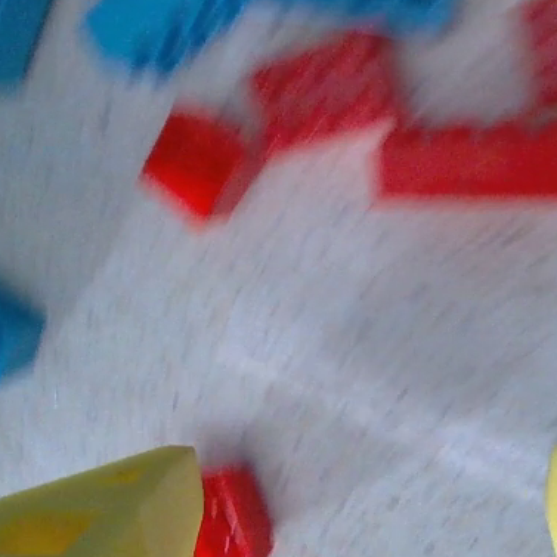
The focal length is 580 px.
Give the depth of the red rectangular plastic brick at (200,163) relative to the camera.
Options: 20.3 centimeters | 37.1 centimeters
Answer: 20.3 centimeters
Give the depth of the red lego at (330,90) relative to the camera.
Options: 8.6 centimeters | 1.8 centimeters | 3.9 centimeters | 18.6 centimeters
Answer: 18.6 centimeters
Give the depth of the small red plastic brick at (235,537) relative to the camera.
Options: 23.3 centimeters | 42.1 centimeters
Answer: 23.3 centimeters
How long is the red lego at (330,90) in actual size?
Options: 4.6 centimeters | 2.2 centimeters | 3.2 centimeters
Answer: 4.6 centimeters
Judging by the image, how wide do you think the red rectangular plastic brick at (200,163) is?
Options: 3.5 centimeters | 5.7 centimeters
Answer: 3.5 centimeters
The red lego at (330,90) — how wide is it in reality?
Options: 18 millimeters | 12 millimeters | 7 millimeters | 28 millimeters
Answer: 28 millimeters
